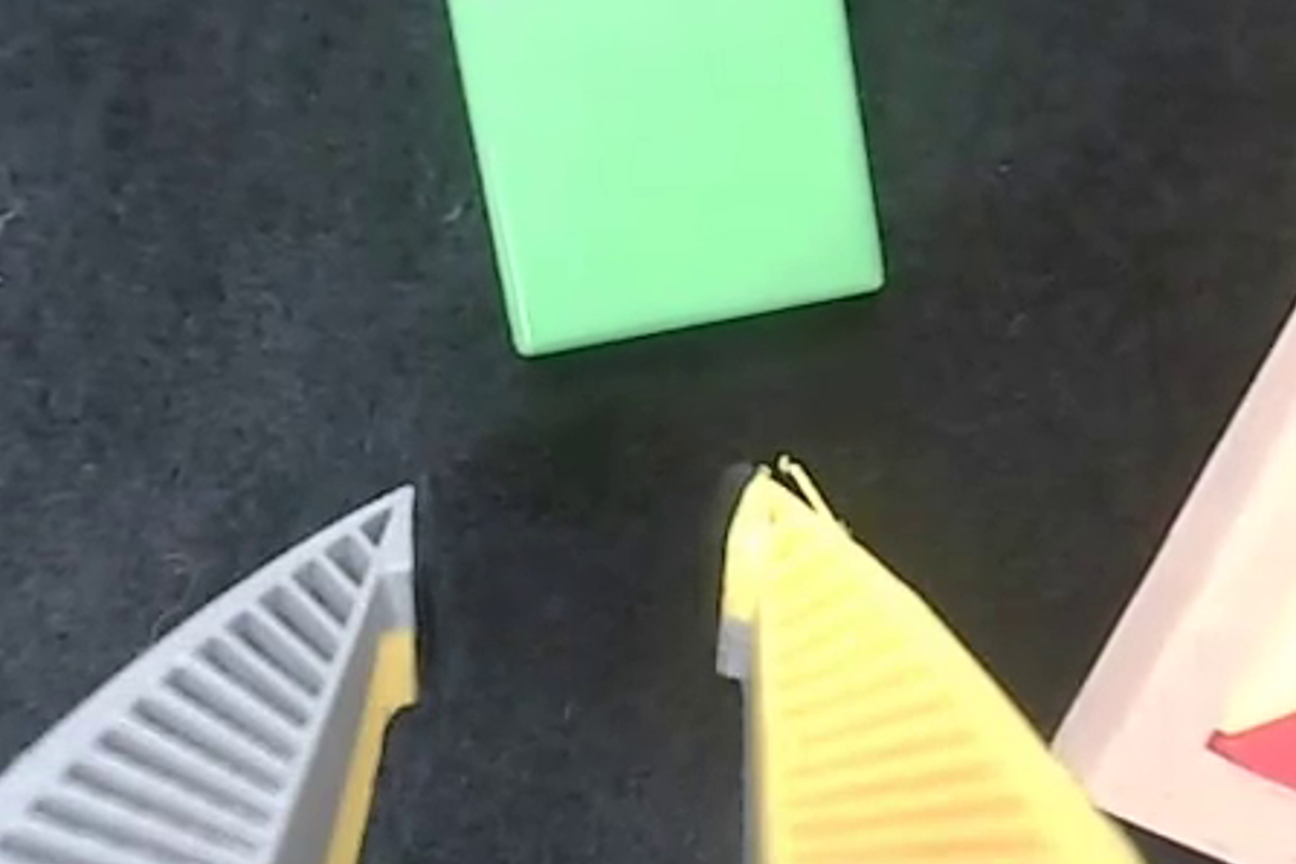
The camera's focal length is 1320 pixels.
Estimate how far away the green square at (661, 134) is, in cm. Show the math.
Physical size ≈ 3.5 cm
Edges: (480, 171), (858, 96)
Size in pixels = √((858 − 480)² + (171 − 96)²) = 385 px
Distance from the camera = focal length × physical size ÷ size in pixels = 1320 × 3.5 ÷ 385 = 12.0 cm
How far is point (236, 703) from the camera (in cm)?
9.6
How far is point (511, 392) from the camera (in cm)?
13.5
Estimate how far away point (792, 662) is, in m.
0.106
